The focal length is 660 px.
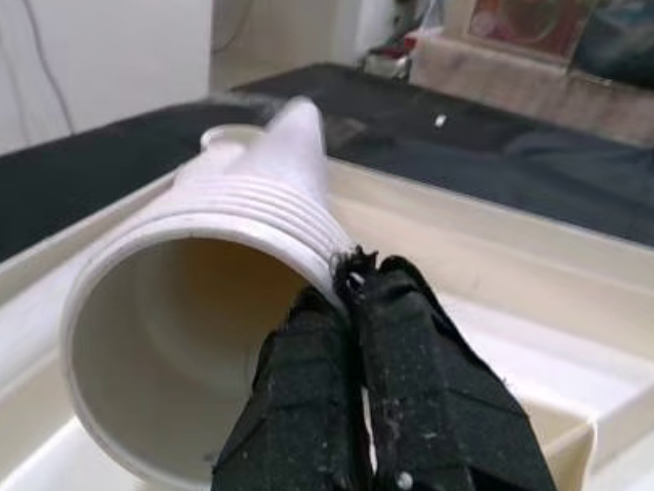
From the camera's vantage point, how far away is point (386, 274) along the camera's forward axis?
0.324ft

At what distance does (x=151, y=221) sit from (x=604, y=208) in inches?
19.60

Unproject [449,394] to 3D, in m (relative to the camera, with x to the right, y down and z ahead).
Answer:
(0.012, 0.015, 0.067)

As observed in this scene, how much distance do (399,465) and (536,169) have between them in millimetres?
569

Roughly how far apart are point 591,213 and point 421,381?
1.602ft

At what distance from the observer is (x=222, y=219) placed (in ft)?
0.325

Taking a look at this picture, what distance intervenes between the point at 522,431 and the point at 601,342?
27.2cm

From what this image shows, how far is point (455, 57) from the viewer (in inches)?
40.64

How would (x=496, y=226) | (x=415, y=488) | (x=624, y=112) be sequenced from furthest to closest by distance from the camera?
(x=624, y=112)
(x=496, y=226)
(x=415, y=488)

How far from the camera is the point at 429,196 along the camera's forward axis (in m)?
0.348

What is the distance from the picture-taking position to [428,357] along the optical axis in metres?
0.071

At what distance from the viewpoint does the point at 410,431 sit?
6.4 centimetres

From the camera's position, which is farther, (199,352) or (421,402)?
(199,352)

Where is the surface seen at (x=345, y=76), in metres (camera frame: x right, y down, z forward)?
(0.022, -0.200, 0.779)

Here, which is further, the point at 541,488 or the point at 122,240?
the point at 122,240

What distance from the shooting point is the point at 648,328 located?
1.006 feet

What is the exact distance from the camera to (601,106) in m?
0.939

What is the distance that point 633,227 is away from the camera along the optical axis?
1.654 ft

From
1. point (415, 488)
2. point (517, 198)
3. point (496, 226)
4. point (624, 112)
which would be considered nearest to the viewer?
point (415, 488)

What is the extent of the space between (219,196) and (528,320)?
0.840ft

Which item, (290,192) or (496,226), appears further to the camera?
(496,226)

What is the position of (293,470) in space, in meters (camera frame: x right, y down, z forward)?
(-0.003, 0.022, 0.064)

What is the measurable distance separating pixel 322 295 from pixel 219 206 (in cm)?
2.2
